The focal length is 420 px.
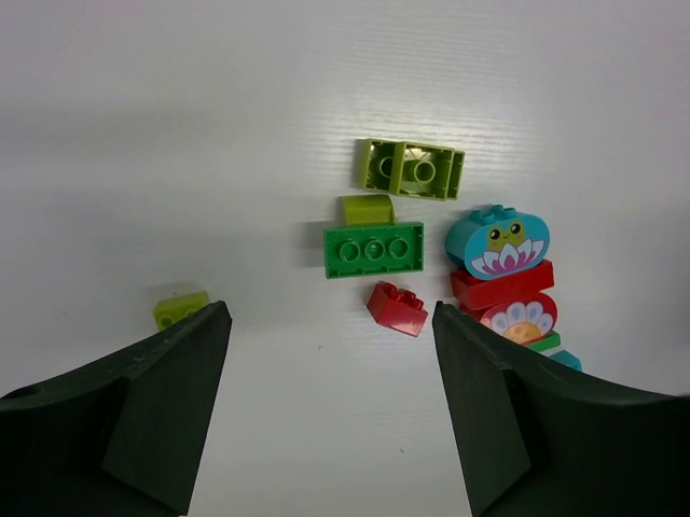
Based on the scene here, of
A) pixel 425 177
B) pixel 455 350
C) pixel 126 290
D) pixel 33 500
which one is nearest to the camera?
pixel 33 500

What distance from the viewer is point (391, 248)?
0.882 feet

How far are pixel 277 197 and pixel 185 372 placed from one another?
180 mm

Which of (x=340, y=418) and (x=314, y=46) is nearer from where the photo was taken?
(x=314, y=46)

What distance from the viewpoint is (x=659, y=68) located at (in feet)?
0.99

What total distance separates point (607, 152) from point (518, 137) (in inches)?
2.96

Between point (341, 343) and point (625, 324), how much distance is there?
244mm

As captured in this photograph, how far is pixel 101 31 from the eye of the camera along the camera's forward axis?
23.6 centimetres

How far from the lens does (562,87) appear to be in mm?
292

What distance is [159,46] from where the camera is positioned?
0.24 meters

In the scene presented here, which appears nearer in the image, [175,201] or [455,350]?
[455,350]

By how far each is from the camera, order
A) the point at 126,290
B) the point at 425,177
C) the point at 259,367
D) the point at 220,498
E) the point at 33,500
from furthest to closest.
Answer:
the point at 220,498 > the point at 259,367 > the point at 126,290 > the point at 425,177 > the point at 33,500

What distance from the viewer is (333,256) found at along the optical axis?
26.6 cm

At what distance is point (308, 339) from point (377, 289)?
0.204ft

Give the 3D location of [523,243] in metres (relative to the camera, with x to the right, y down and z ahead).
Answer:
(0.117, -0.010, 0.283)

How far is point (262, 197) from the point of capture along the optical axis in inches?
10.83

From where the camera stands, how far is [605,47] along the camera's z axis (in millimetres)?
290

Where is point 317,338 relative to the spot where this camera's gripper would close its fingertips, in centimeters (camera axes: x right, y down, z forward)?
(-1.6, 3.9, 15.8)

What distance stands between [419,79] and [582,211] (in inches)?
6.36

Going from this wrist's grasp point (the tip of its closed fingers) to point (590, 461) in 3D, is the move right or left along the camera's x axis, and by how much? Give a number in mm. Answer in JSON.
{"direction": "right", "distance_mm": 40}

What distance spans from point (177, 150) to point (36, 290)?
127 millimetres

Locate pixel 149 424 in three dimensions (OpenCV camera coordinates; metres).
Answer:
(-0.043, 0.036, 0.091)

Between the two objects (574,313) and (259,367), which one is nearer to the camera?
(259,367)

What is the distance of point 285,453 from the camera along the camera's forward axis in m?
0.33

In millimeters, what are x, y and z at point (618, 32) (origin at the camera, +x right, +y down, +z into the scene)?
(186, -156, 289)

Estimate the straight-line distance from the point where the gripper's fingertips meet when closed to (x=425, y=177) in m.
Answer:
0.14

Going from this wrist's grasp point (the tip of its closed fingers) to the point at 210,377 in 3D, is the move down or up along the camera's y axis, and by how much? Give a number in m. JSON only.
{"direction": "down", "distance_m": 0.019}
